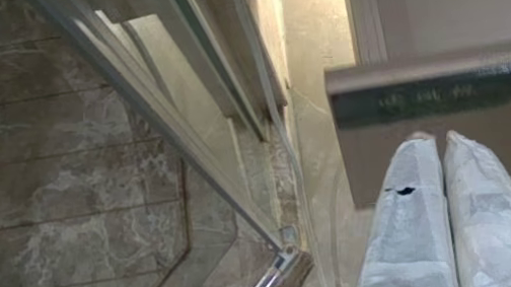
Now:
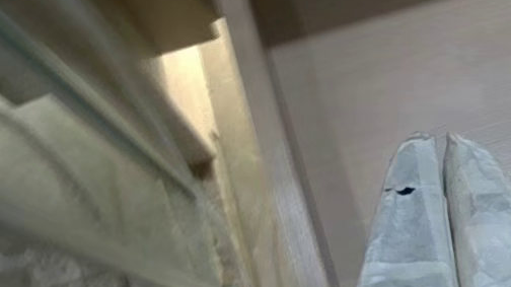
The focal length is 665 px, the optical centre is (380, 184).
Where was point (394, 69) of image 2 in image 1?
[485, 29]
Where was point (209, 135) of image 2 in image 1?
[284, 82]
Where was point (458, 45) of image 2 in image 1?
out of view
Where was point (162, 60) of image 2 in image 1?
out of view
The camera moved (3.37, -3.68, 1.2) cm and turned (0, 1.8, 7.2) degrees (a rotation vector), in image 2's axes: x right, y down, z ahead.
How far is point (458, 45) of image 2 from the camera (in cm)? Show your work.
Match in image 1: out of view, so can't triangulate
Depth by eye: about 45.0 cm
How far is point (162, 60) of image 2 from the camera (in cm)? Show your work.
Match in image 1: out of view, so can't triangulate
Depth by eye: about 48.3 cm
